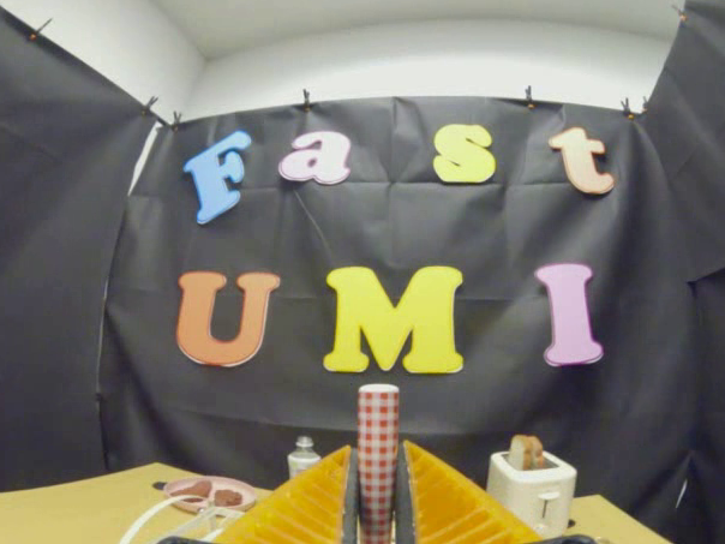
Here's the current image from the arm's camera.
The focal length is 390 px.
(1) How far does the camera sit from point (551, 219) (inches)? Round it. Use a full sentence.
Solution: Point (551, 219) is at a depth of 38 in.
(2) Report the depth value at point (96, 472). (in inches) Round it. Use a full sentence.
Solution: In this image, the depth of point (96, 472) is roughly 31 in.
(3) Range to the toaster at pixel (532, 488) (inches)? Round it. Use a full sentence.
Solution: The camera sees the toaster at pixel (532, 488) at a depth of 19 in.
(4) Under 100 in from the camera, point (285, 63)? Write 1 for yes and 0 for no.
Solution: 1
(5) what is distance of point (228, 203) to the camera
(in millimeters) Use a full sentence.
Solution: Point (228, 203) appears at a camera distance of 1118 mm.
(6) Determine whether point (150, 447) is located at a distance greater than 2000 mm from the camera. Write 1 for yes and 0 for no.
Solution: 0
